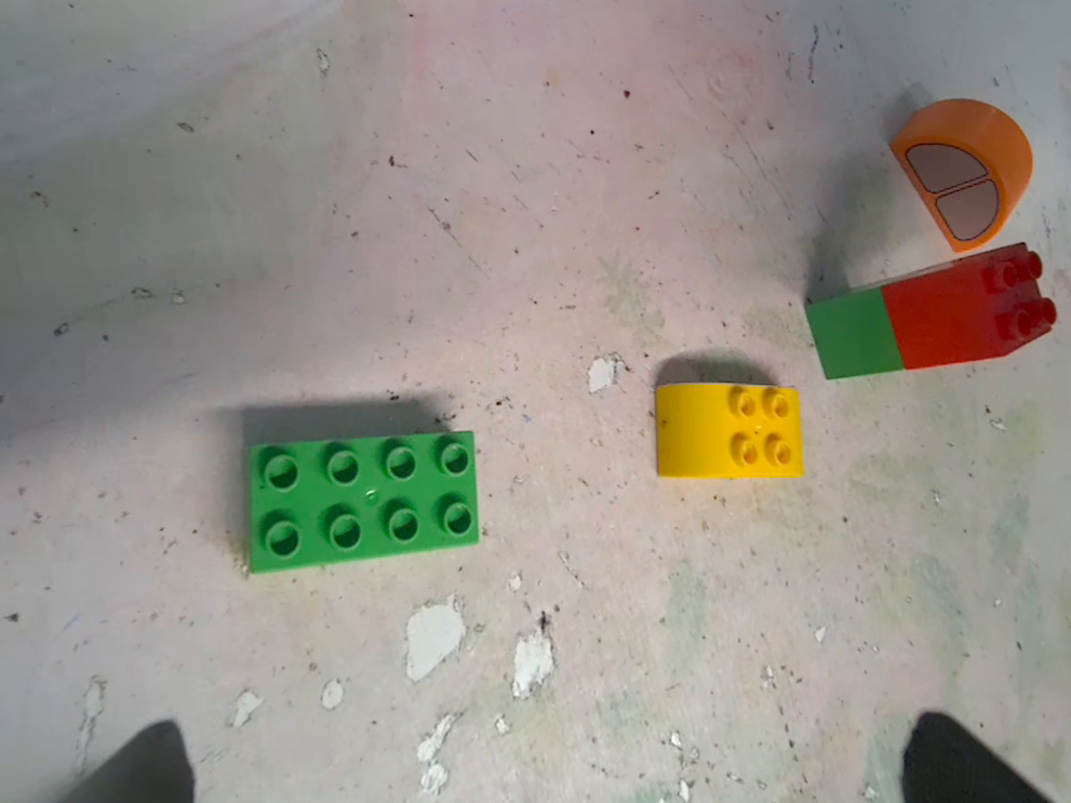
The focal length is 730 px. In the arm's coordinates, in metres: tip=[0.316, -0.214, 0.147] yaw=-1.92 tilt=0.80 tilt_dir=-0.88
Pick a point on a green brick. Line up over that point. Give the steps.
Green brick: pixel (371, 497)
Going straight down, the gripper lands at: (335, 588)
Offset right in the image ≈ 0.004 m
Offset up in the image ≈ 0.024 m
Image right, in the arm's axes = (cos(yaw), sin(yaw)) = (cos(-1.92), sin(-1.92)) = (-0.342, -0.940)
Image up, in the arm's axes = (-sin(yaw), cos(yaw)) = (0.940, -0.342)
Move = offset right × image right + offset up × image up = 0.004 × (-0.342, -0.940) + 0.024 × (0.940, -0.342) = (0.021, -0.012) m
Goal = tip + move = (0.316, -0.214) + (0.021, -0.012) = (0.337, -0.226) m
Distance to move = √(0.021² + (-0.012)²) = 0.024 m
Lined up to begin with (within 0.02 m)? 0.024 ≥ 0.02, so no
